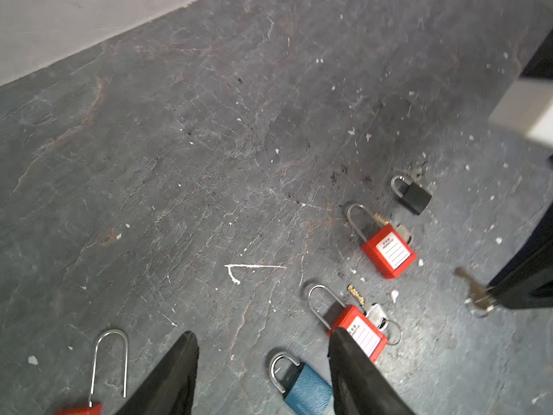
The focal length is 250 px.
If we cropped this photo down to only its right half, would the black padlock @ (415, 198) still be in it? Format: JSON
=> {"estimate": "yes"}
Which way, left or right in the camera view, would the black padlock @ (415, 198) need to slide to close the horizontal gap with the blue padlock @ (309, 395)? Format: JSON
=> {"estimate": "left"}
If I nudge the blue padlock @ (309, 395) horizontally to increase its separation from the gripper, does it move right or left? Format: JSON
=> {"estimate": "right"}
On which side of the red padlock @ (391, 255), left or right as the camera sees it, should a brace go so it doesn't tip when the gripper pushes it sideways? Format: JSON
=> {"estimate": "right"}
